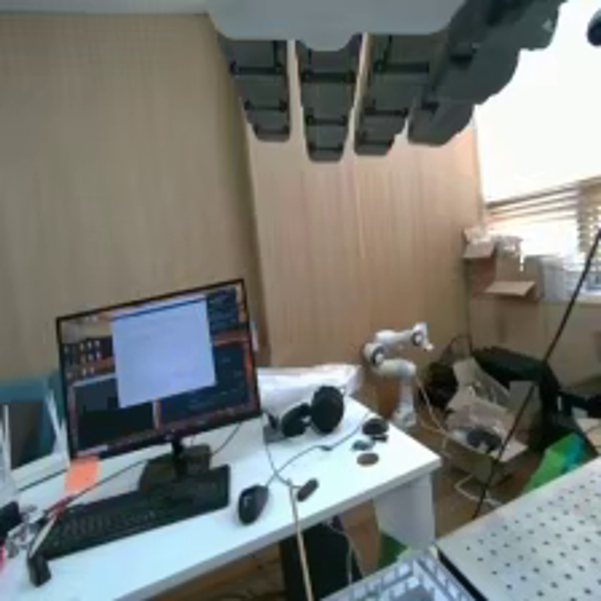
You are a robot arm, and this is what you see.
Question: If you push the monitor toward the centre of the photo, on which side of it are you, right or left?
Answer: Left.

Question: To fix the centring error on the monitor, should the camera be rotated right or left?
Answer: Left.

